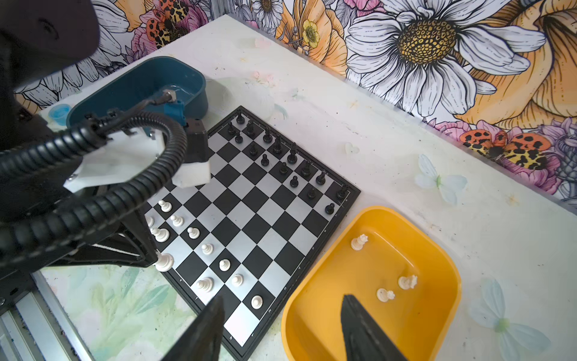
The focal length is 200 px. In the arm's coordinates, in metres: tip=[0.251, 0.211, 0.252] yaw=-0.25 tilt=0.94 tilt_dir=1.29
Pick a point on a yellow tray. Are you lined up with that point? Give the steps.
Yellow tray: pixel (421, 328)
Spot straight below the gripper: (275, 303)
Offset right in the picture ≈ 0.200 m
Offset up in the picture ≈ -0.031 m
Picture right, in the arm's axes = (cos(yaw), sin(yaw)) = (cos(-0.25), sin(-0.25)) = (0.969, -0.247)
Picture up, in the arm's axes = (-sin(yaw), cos(yaw)) = (0.247, 0.969)
Move = offset right * picture right + offset up * picture up = 0.200 * (0.969, -0.247) + (-0.031) * (0.247, 0.969) = (0.186, -0.079) m
Goal = tip + move = (0.251, 0.211) + (0.186, -0.079) = (0.437, 0.132) m
Length of the move = sqrt(0.186^2 + (-0.079)^2) = 0.202 m
Lined up (within 0.02 m)? 0.202 >= 0.02, so no
